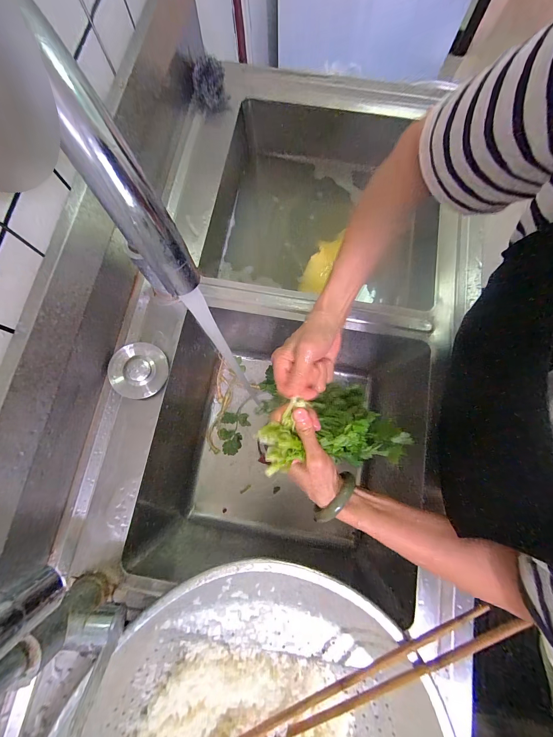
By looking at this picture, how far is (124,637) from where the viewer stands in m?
0.335

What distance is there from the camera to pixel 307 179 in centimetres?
68.3

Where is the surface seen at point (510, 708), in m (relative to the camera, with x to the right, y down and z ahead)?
(0.876, 1.275, 1.070)

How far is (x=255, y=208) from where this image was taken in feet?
2.186

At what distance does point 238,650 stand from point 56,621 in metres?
0.219

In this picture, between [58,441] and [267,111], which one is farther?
[267,111]

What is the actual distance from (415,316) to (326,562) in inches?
18.38

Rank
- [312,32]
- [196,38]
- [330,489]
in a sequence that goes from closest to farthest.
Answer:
[330,489]
[196,38]
[312,32]

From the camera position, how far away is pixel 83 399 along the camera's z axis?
0.399 meters

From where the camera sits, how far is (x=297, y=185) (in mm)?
665

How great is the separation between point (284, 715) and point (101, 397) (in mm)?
462

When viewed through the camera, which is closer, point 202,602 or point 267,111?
point 202,602

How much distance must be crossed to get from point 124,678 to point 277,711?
203 mm

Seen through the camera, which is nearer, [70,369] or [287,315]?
[70,369]

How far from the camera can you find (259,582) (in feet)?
1.176

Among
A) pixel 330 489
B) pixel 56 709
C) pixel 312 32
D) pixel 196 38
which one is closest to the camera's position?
pixel 330 489

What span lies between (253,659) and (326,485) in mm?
265

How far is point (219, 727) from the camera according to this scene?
0.371 metres

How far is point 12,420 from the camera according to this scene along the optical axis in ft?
1.001

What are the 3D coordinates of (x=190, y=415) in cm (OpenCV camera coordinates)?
(-20.4, 11.2, 67.9)

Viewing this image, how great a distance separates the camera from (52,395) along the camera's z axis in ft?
1.125

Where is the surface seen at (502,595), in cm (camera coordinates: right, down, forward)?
(21.7, 21.8, 27.5)

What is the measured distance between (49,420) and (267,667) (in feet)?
1.335
